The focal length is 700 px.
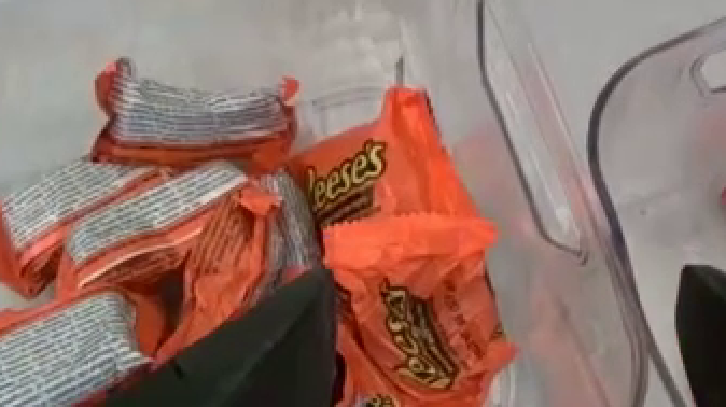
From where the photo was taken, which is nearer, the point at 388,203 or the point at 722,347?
the point at 722,347

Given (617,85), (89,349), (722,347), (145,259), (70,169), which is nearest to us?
(722,347)

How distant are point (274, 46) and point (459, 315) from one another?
0.465 ft

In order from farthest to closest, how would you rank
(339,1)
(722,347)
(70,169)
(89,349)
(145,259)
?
1. (339,1)
2. (70,169)
3. (145,259)
4. (89,349)
5. (722,347)

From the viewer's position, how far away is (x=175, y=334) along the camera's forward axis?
0.22 m

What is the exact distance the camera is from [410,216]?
8.33 inches

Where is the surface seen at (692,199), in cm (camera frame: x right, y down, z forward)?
(12.6, -0.2, 25.4)

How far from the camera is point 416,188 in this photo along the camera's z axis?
0.21 metres

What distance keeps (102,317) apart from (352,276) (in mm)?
71

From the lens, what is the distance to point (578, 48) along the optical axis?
11.09 inches

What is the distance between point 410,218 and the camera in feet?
0.69

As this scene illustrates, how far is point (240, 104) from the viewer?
0.808 ft

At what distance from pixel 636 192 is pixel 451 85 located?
0.09 metres

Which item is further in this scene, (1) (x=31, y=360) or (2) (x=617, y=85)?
(1) (x=31, y=360)

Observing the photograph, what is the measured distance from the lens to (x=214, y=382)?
0.234 feet

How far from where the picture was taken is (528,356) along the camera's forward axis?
240 millimetres

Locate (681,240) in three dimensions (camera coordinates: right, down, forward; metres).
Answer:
(0.119, 0.014, 0.249)

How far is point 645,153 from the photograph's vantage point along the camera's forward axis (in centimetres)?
26.2

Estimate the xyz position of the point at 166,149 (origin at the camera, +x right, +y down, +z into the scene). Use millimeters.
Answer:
(-65, -18, 245)

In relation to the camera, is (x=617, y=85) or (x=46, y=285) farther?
(x=46, y=285)

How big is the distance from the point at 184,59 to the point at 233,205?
9.6cm

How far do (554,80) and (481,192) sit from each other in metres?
0.06

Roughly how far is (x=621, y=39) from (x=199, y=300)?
195 mm
